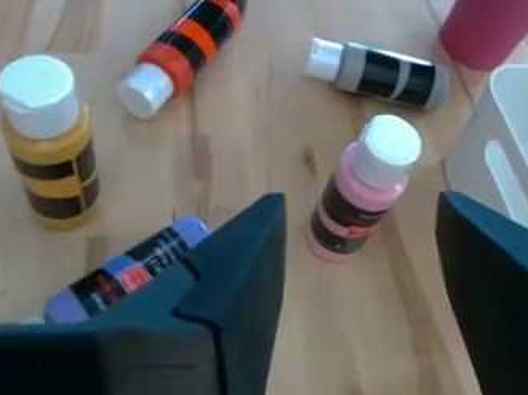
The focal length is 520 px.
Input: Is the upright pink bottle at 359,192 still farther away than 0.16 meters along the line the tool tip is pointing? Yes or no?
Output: No
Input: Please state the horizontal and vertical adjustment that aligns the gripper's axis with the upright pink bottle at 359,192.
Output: Right 0.006 meters, down 0.055 meters
